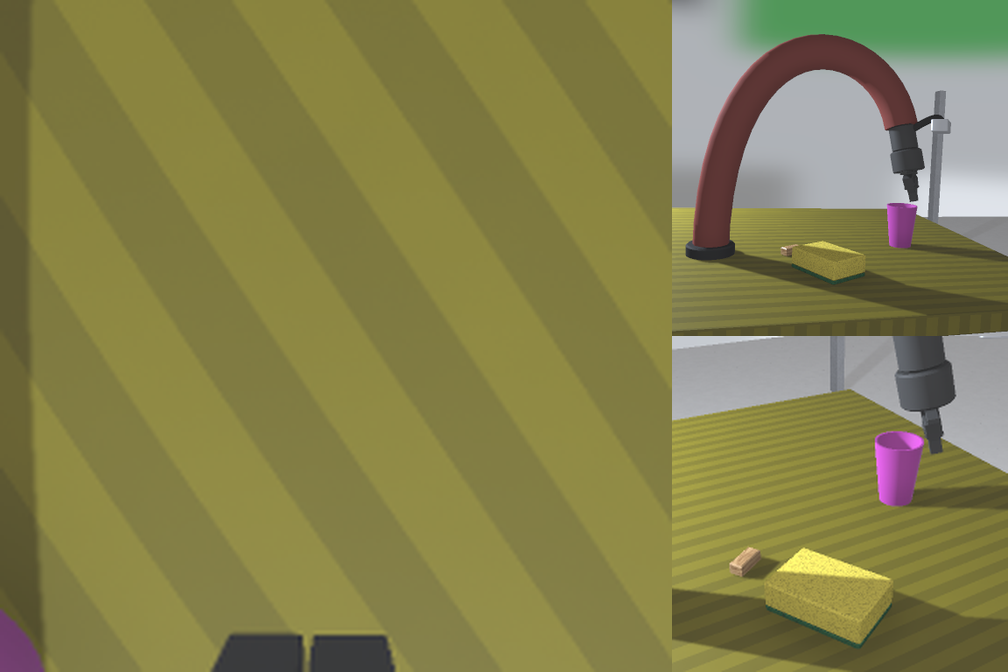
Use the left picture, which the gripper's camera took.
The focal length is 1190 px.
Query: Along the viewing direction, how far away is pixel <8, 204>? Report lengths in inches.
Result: 9.6
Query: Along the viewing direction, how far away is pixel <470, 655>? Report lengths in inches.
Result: 9.8
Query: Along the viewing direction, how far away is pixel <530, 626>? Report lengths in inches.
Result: 9.8
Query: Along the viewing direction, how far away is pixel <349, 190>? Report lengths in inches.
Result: 9.7
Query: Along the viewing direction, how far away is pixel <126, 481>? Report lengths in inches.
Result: 9.7
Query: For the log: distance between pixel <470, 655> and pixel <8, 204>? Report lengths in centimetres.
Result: 13.7
